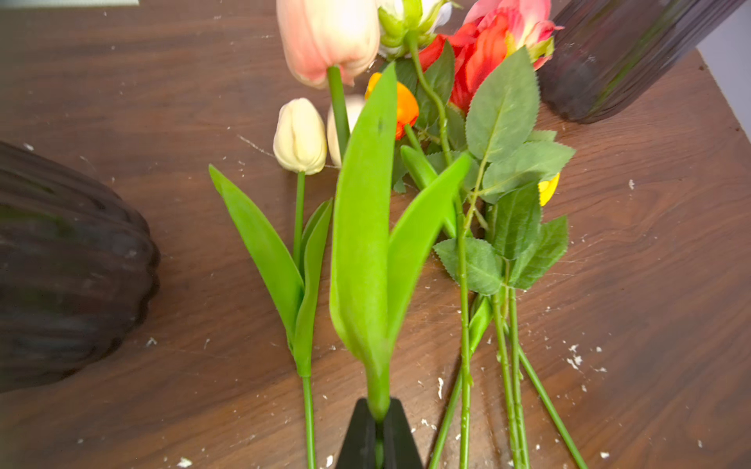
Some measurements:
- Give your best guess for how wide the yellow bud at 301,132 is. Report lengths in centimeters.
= 3.2
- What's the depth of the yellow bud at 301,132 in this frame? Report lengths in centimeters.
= 17.4
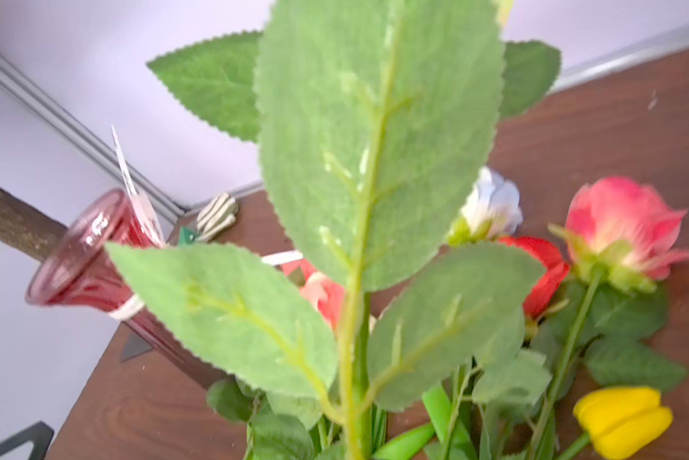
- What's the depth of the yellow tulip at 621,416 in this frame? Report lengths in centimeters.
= 21.3
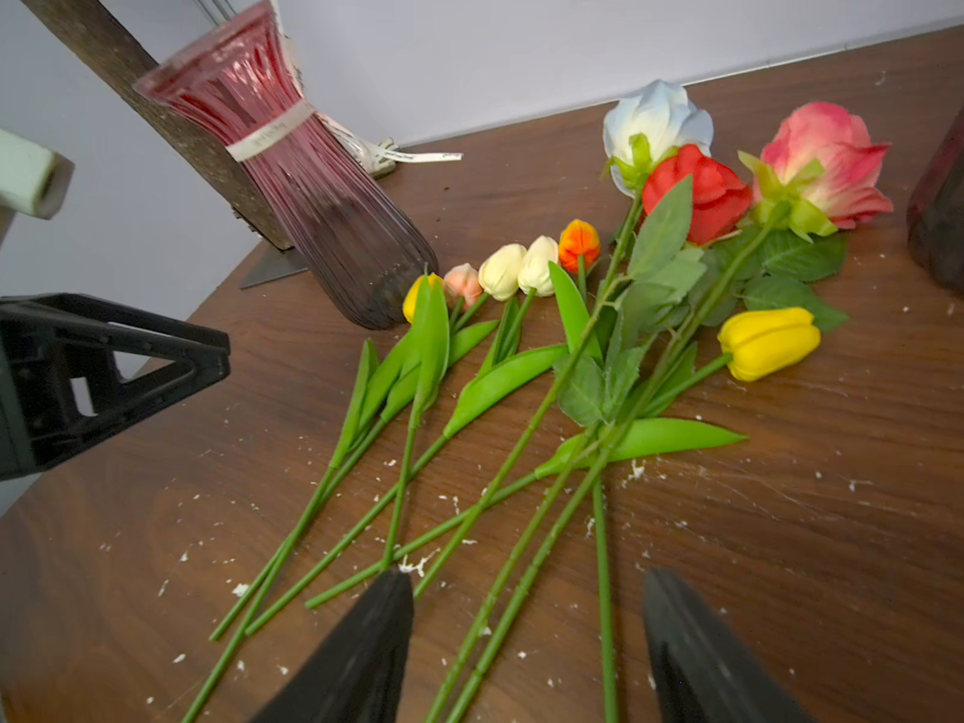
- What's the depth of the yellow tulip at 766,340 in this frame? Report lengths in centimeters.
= 20.7
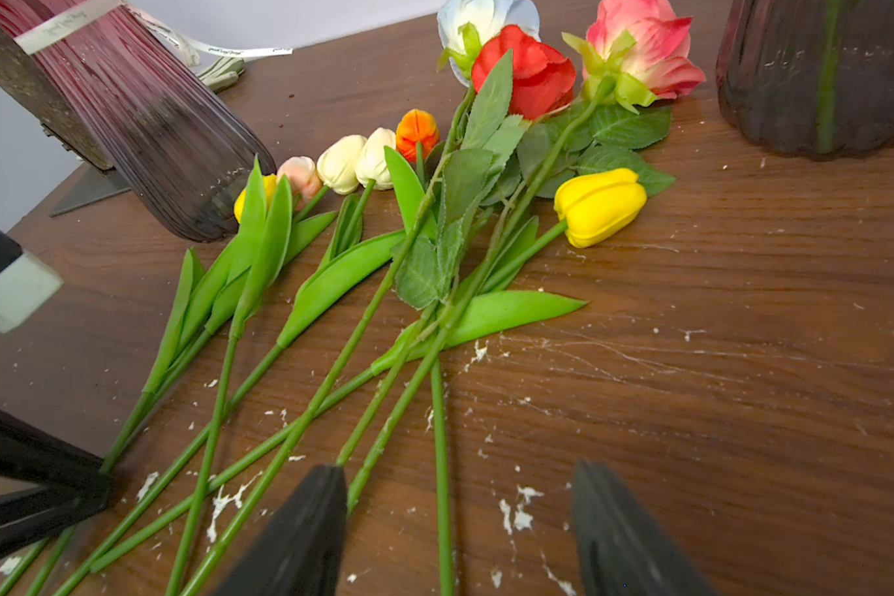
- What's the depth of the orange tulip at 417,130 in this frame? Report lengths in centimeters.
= 32.4
